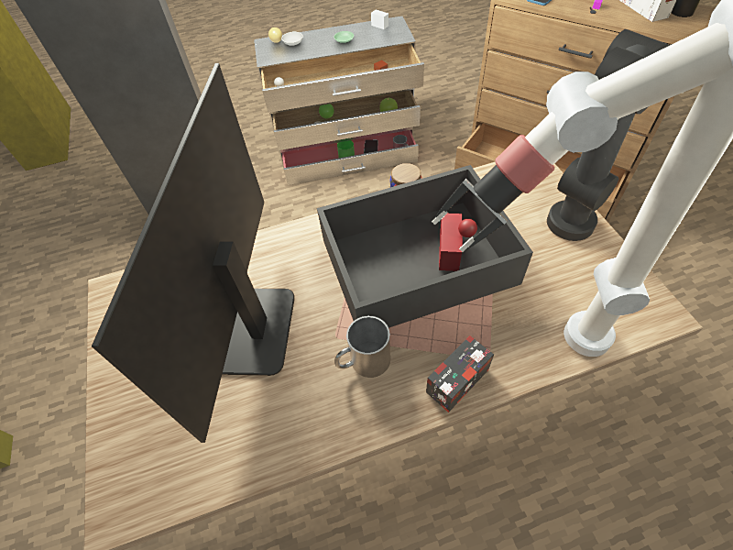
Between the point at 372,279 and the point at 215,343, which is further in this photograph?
the point at 372,279

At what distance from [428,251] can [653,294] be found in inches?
20.35

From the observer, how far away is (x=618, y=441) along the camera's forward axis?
152.5 centimetres

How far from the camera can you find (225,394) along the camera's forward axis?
0.980 metres

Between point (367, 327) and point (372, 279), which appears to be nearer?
point (367, 327)

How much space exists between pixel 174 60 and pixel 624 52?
1.391 m

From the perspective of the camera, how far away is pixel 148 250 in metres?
0.621

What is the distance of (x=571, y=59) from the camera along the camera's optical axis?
1.616 m

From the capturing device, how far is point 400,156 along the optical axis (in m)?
2.315

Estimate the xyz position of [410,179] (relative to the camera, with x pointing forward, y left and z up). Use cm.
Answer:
(117.5, -11.1, 24.0)

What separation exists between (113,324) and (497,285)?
78.8 cm

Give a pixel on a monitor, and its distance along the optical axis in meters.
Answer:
(198, 277), 0.772 meters

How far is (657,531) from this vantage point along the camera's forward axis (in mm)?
1371

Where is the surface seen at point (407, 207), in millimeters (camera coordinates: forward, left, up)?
(1200, -104, 172)

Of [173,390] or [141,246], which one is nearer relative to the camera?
[141,246]

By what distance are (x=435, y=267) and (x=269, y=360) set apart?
0.446 metres

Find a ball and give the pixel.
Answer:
(467, 227)

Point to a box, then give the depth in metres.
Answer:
[459,373], 0.899 metres

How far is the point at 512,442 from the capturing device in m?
1.543

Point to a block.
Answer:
(450, 243)

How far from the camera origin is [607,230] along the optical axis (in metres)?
1.179
